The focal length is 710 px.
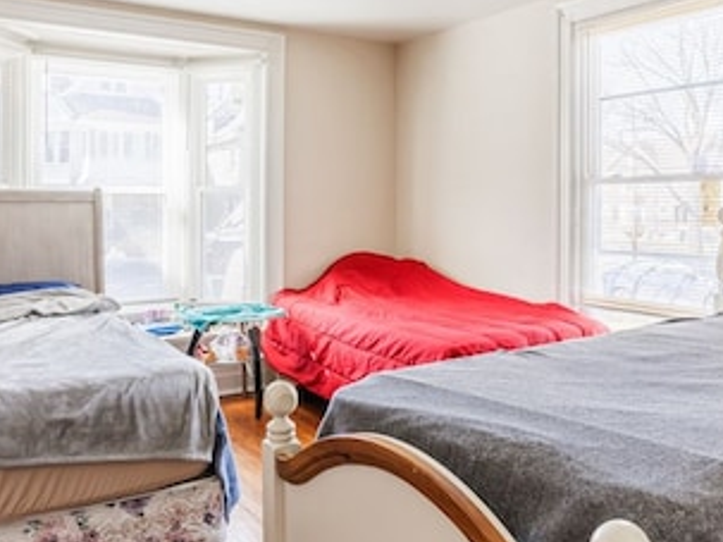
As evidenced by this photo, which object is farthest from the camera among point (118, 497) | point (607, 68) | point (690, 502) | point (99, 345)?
point (607, 68)

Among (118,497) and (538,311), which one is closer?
(118,497)

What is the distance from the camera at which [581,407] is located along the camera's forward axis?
157cm

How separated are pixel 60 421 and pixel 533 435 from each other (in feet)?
4.09

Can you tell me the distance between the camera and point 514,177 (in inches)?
160

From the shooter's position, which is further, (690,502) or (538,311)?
(538,311)

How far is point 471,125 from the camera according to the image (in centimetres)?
436

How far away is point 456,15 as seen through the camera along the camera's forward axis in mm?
4138

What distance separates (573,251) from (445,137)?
129cm

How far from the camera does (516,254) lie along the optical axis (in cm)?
408

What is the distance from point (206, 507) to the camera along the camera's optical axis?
2170 millimetres

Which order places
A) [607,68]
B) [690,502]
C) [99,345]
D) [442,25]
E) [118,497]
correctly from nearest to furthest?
[690,502] → [118,497] → [99,345] → [607,68] → [442,25]

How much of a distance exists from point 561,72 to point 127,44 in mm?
2632

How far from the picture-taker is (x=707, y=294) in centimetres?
313

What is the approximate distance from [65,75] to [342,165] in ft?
5.89

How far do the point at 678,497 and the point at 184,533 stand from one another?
149 cm

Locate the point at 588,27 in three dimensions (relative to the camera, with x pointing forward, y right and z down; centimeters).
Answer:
(357, 118, -127)

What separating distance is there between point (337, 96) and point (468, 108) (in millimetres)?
927

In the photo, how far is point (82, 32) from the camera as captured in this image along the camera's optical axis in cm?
398

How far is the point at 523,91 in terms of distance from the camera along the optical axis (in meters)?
3.96

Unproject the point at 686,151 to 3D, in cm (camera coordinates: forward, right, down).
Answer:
(318, 149, -55)

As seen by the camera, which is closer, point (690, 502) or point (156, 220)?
point (690, 502)

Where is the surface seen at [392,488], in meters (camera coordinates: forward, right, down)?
(1.42, 0.06, 0.42)
